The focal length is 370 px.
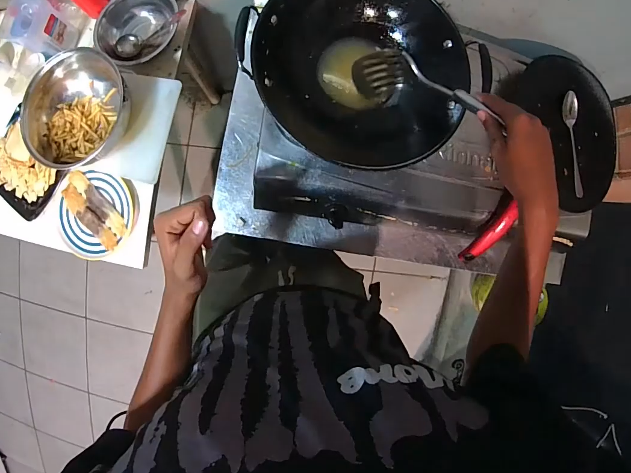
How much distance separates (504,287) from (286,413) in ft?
0.916

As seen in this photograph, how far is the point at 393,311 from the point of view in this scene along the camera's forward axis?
151.8 centimetres

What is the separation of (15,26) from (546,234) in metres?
1.166

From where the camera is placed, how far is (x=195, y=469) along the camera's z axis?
19.8 centimetres

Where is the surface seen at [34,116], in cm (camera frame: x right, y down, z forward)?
(-51.3, -21.7, 51.0)

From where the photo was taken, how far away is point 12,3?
1.435 feet

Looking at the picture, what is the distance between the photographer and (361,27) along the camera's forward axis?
512 millimetres

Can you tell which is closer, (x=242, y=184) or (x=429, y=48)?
(x=429, y=48)

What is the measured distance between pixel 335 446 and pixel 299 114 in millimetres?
409

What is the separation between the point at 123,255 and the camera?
683 millimetres

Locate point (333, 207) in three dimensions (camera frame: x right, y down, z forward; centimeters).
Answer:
(3.1, -4.8, 61.9)

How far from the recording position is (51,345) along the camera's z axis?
1420 millimetres

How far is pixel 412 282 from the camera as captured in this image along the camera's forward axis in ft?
5.074

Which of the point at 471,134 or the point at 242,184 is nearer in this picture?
the point at 471,134

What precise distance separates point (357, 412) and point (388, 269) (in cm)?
135.1

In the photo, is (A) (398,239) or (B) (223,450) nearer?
(B) (223,450)

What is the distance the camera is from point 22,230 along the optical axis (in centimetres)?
64.0

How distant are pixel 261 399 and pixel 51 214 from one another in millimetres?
667

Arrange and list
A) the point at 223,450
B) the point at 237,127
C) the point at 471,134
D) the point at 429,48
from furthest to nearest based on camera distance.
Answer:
the point at 237,127, the point at 471,134, the point at 429,48, the point at 223,450

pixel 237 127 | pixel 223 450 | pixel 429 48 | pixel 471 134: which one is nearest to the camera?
pixel 223 450

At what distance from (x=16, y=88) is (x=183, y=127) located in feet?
2.591

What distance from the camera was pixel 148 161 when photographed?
605 millimetres

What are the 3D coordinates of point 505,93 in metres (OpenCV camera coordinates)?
(0.361, -0.257, 0.587)
